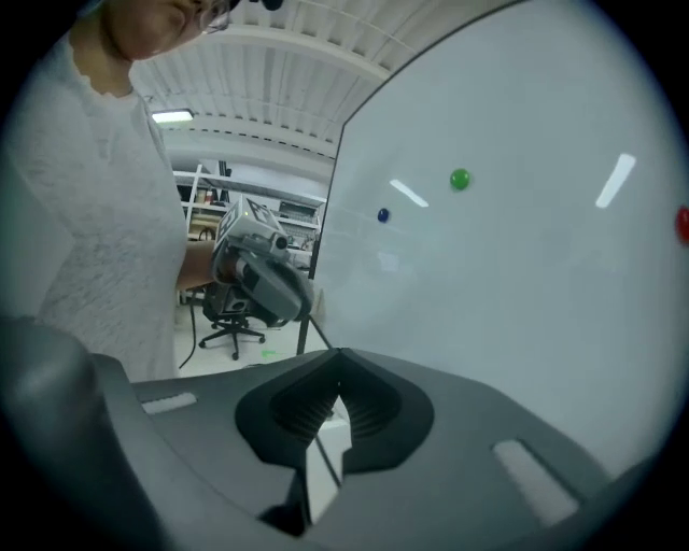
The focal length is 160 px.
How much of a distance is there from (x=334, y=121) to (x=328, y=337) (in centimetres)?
244.6

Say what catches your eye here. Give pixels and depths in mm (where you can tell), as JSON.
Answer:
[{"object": "blue magnet", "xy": [384, 216], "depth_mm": 331}, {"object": "green magnet", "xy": [460, 180], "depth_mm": 193}, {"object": "red magnet", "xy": [684, 225]}]

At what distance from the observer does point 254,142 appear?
1.952 metres

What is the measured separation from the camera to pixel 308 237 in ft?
8.071

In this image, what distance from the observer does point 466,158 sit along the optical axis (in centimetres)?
18.2

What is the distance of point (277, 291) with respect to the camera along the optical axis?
0.507 feet

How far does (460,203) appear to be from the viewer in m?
0.197

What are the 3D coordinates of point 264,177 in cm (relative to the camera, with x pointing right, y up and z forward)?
(-158.3, 188.0, 275.1)

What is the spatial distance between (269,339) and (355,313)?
179.1cm

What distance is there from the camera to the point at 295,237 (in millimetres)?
2341

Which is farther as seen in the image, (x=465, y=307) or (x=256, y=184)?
(x=256, y=184)

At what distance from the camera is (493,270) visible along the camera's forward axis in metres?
0.155

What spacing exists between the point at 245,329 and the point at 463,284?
193.8 centimetres

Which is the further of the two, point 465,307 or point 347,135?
point 347,135

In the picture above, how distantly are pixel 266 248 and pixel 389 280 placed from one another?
0.226 m

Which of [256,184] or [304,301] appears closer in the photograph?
[304,301]

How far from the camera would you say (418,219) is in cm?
26.3

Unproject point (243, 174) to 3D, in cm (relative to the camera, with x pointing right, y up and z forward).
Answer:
(-208.8, 202.1, 275.9)
